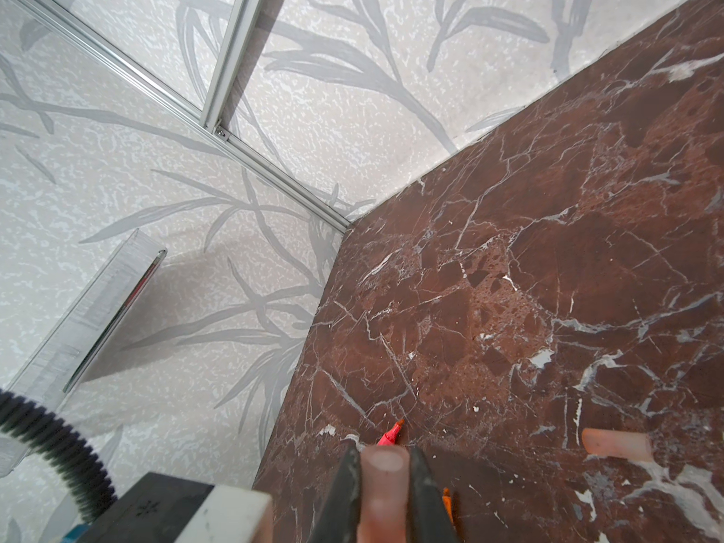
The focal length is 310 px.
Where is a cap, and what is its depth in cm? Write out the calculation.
Location: (383, 499)
Edge pixels: (361, 501), (408, 502)
Size in the image = sqrt((408 - 361)^2 + (502 - 501)^2) = 47 px
Real size ≈ 1.1 cm
Depth = focal length * real size / size in the image = 310 * 1.1 / 47 = 7.3 cm
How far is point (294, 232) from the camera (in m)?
0.827
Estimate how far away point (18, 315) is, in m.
0.510
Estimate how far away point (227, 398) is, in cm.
66.9
